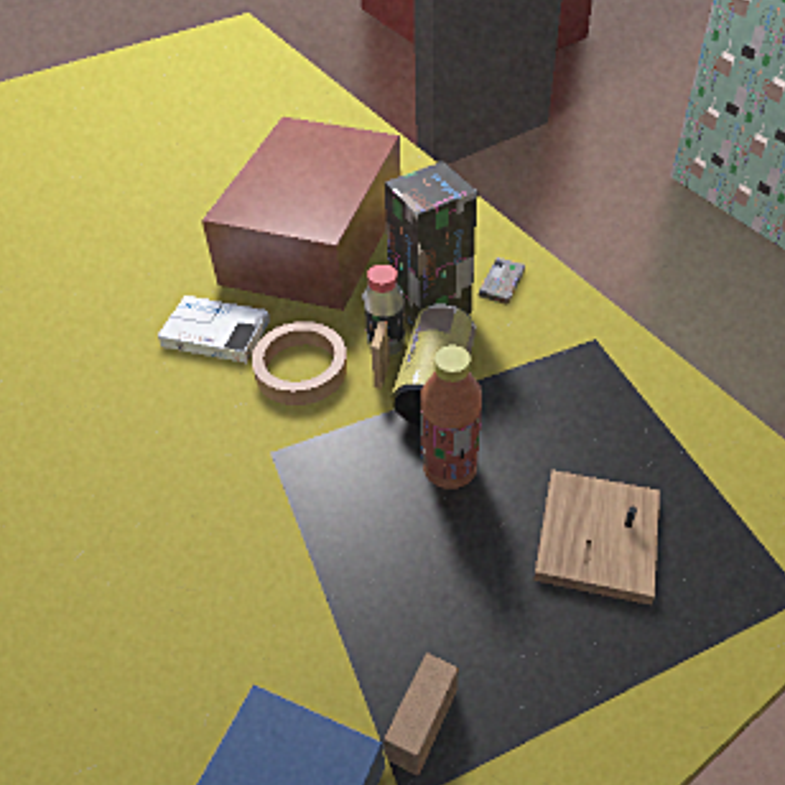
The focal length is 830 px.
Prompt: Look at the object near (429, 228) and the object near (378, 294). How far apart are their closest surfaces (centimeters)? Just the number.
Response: 1.4

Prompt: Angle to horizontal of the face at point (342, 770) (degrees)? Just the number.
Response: 0

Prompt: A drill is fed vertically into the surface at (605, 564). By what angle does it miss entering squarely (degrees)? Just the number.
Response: 1

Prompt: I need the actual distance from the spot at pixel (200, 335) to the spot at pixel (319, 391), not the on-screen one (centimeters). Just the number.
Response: 15.9

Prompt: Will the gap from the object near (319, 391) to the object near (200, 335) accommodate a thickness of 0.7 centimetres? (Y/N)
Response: Y.

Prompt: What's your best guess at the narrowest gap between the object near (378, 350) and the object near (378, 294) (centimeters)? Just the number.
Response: 0.8

